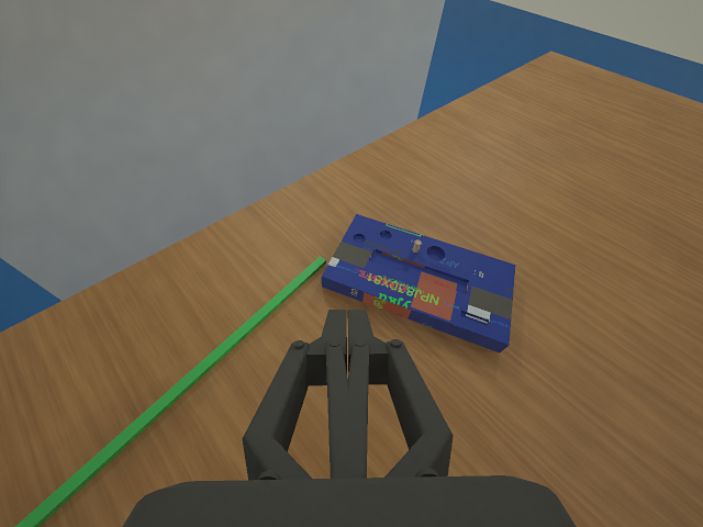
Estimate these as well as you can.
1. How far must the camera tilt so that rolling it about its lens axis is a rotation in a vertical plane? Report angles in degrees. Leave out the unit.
53
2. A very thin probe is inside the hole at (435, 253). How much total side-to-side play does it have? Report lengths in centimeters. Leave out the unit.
1.8
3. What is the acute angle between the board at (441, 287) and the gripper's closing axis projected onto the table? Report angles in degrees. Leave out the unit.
22
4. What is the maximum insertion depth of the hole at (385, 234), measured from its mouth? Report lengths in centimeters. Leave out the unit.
0.4
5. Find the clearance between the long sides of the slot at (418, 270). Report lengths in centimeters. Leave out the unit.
1.6
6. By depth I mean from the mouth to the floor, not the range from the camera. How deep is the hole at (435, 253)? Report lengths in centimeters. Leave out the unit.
0.5
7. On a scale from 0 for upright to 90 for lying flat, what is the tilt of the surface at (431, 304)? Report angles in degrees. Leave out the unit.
90
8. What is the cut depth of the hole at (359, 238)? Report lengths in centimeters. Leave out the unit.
0.3
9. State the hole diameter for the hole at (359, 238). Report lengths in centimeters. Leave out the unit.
1.3
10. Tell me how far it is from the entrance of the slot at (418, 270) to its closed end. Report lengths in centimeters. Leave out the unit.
0.4
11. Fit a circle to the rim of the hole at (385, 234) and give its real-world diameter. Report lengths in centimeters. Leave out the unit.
1.2
